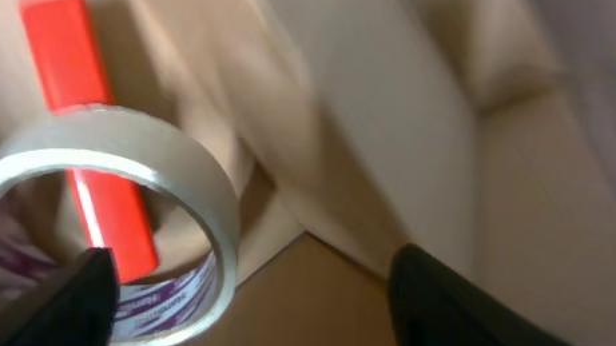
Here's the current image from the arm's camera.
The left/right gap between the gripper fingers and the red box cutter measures 70 mm to the left.
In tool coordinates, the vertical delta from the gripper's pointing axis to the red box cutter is 40 mm up.
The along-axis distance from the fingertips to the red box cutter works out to 82 mm.
